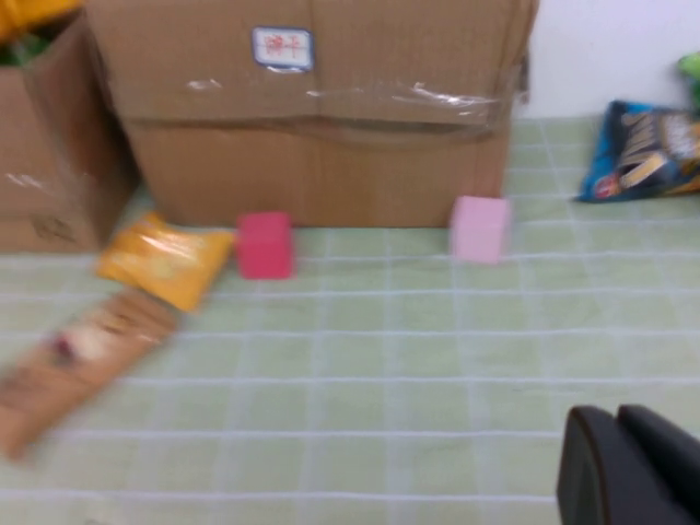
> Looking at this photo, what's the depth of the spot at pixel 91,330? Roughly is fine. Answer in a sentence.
That's 465 millimetres.
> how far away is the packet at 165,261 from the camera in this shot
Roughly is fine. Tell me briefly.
Somewhere near 502 millimetres.
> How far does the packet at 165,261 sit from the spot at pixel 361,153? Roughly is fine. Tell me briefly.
Around 170 millimetres, point to point.
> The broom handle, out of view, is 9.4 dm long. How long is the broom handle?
9.4 dm
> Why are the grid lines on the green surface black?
They aren't black; they're whitish.
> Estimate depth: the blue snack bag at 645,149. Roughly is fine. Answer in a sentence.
Its depth is about 564 millimetres.
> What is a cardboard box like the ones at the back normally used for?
It is normally used for storing or shipping goods.
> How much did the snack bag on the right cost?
Can't tell from the photo.
